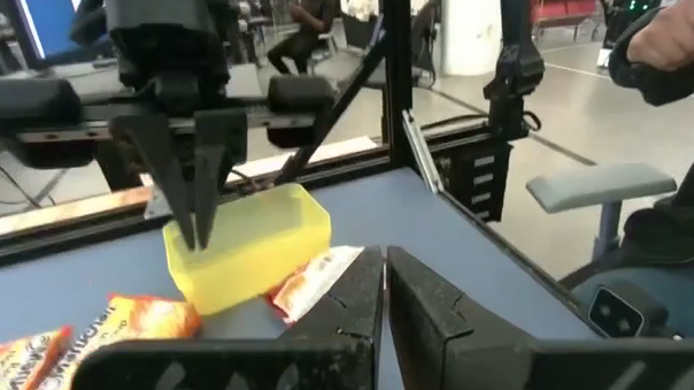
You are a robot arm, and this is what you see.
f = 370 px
| nearer the camera, point (581, 177) or the yellow-green bin at (256, 246) | the yellow-green bin at (256, 246) |
| point (140, 288) camera range | 0.468 metres |
| camera-to-point (614, 171) distance | 0.705 metres |
| camera depth of point (533, 67) | 0.678 metres |
| true distance point (140, 288) to the yellow-green bin at (256, 246) | 0.182 metres |
| camera depth of point (479, 55) | 4.208 metres |
